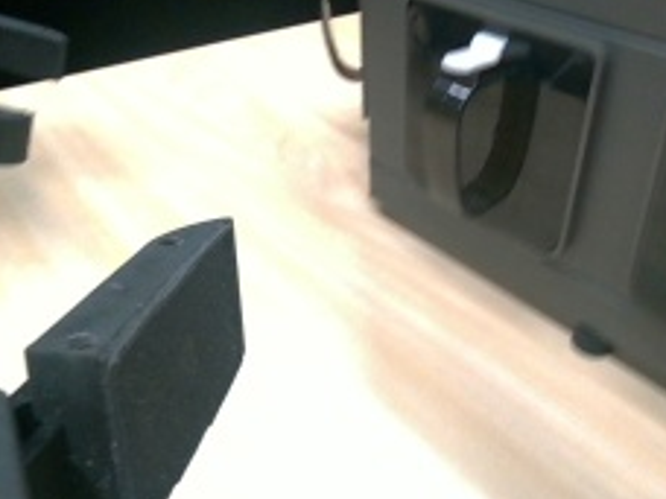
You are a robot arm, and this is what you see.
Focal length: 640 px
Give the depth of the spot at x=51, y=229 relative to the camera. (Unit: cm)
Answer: 29.8
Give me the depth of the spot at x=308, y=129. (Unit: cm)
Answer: 37.9
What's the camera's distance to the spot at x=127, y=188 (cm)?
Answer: 32.7
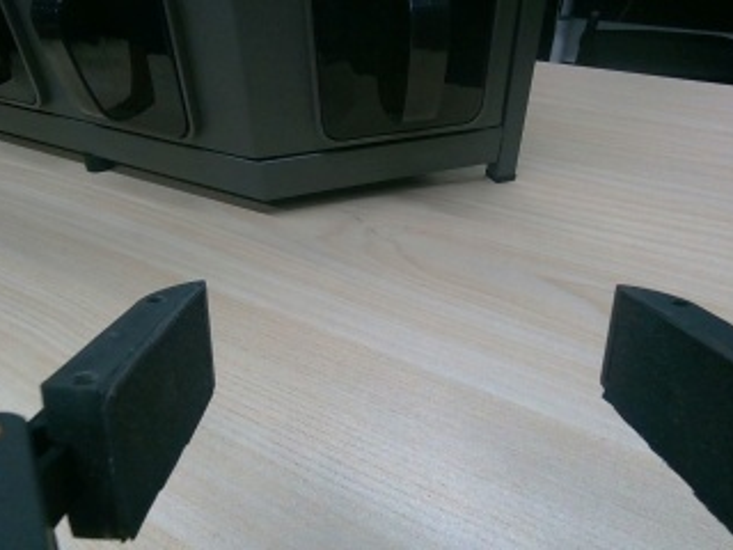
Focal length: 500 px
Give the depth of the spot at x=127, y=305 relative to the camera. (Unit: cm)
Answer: 14.0
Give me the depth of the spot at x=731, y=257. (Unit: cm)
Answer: 15.9
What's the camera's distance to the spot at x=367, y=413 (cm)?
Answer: 10.9
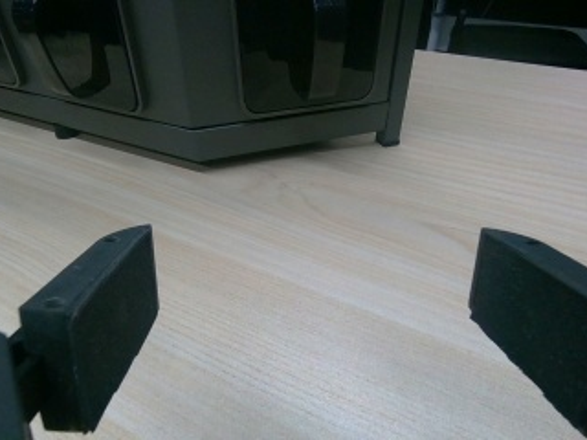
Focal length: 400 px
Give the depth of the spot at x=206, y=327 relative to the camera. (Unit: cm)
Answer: 11.0
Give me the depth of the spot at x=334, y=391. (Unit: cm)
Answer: 9.5
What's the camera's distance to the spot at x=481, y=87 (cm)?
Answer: 28.7
